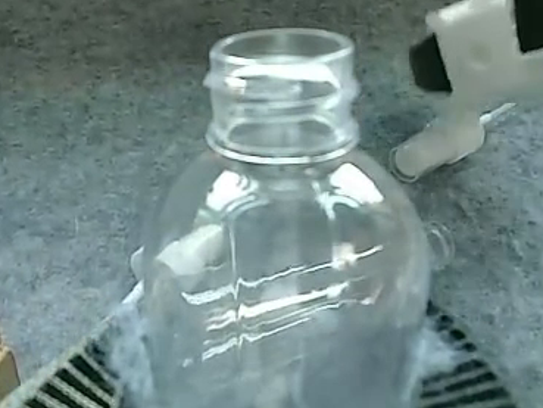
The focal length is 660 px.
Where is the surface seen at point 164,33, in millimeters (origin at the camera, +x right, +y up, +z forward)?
(-59, 94, 365)

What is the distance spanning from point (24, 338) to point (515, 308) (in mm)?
185

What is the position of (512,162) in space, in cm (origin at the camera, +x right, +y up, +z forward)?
(11.1, 1.9, 32.5)

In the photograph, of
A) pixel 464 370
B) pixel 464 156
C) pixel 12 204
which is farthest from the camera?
pixel 464 156

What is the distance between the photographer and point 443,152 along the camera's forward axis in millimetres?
306

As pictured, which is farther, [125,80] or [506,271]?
[125,80]

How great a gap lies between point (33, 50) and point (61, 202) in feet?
0.362

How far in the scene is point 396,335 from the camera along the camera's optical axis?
111mm

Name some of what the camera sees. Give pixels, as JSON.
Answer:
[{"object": "clear open-necked bottle", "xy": [280, 296]}]

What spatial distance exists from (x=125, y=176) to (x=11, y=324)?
8.6cm

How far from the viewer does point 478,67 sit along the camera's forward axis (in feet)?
0.829

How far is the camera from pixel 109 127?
309mm

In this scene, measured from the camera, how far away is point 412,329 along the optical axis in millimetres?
112

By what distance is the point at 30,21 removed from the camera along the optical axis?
0.357 m

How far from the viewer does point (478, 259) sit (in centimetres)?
28.2

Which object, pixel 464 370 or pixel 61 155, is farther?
pixel 61 155

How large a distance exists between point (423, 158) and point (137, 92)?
0.140 meters

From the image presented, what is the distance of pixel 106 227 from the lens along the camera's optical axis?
0.268 metres
